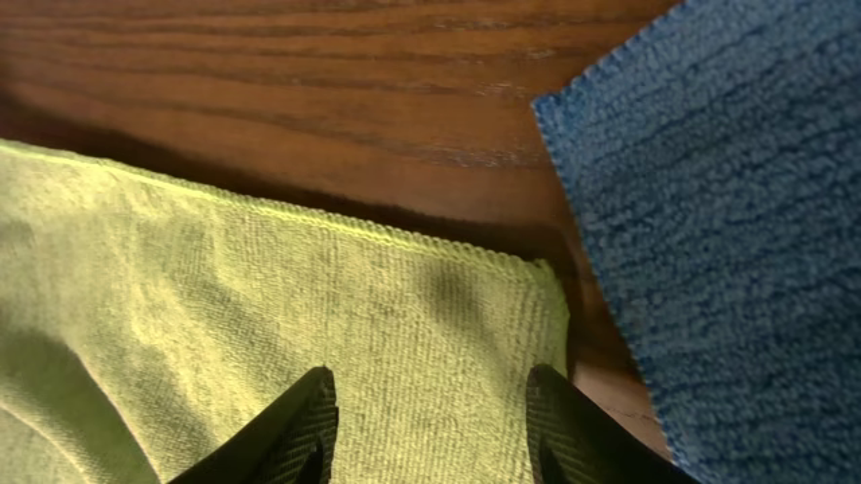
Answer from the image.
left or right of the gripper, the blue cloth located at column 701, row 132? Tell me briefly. Going by the photo, right.
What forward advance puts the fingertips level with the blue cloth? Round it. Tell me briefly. 0.01m in the pointing direction.
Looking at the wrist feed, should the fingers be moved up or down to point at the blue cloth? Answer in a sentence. Go up to aim at the blue cloth.
